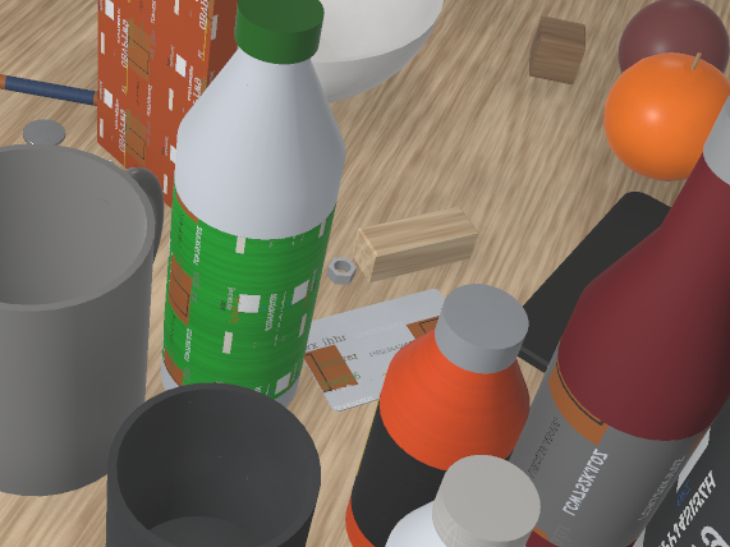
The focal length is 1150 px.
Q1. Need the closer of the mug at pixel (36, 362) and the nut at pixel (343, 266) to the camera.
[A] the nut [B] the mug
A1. [B]

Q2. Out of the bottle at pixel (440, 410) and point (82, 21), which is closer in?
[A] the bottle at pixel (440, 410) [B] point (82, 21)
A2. [A]

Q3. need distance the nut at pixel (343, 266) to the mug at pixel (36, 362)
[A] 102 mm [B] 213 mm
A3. [B]

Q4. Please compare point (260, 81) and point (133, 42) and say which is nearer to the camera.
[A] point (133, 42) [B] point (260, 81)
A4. [B]

